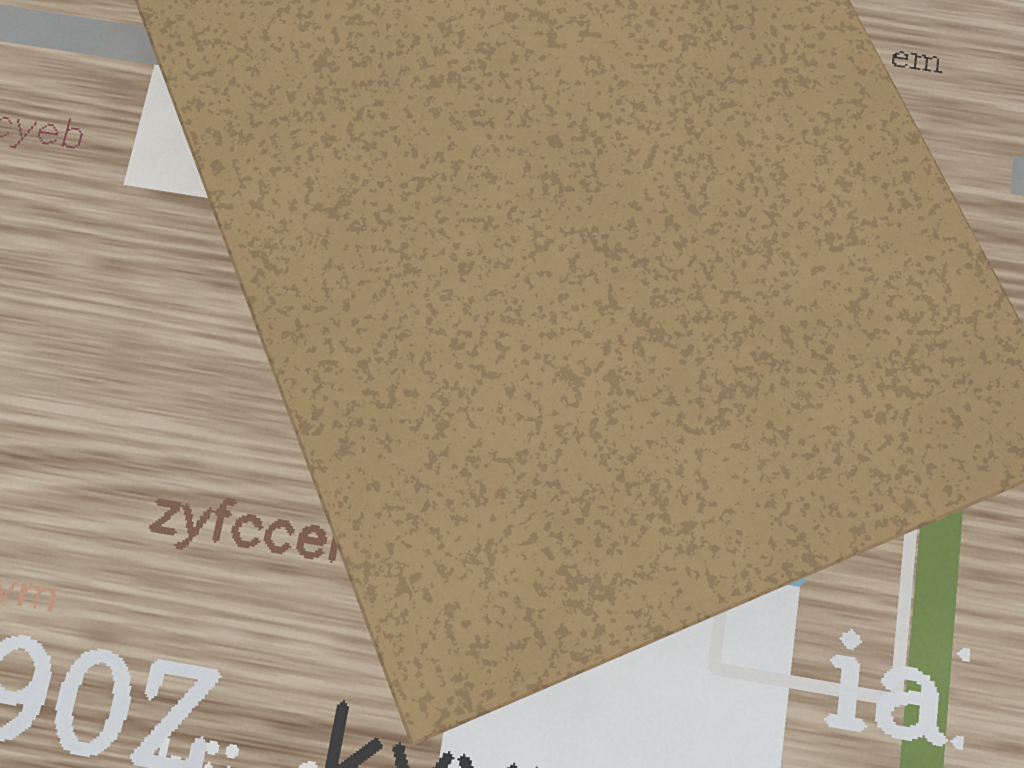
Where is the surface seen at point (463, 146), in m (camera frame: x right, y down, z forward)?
(-0.010, -0.051, 0.206)

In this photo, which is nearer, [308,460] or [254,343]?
[308,460]

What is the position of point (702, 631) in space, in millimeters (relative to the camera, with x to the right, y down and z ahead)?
(42, 55, 212)

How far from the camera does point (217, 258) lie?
0.230 metres

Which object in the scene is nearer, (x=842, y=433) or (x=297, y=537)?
(x=842, y=433)

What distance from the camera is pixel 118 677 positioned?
21.2cm

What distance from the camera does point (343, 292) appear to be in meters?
0.200

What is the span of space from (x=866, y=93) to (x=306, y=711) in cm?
18.1

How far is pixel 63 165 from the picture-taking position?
0.235 meters

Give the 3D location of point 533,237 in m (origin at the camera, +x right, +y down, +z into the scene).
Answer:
(0.005, -0.031, 0.202)

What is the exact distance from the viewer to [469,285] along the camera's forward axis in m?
0.200

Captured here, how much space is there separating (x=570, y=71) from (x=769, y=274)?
0.062m

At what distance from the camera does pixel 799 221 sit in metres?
0.202

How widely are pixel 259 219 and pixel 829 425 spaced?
0.125m

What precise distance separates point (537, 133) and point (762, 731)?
5.43 inches

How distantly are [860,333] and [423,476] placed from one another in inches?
3.70

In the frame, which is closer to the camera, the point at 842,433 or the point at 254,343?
the point at 842,433

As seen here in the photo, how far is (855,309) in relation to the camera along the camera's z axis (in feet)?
0.650

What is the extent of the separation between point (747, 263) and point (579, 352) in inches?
1.58

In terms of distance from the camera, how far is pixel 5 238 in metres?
0.231

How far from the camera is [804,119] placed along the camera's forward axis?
0.206 m
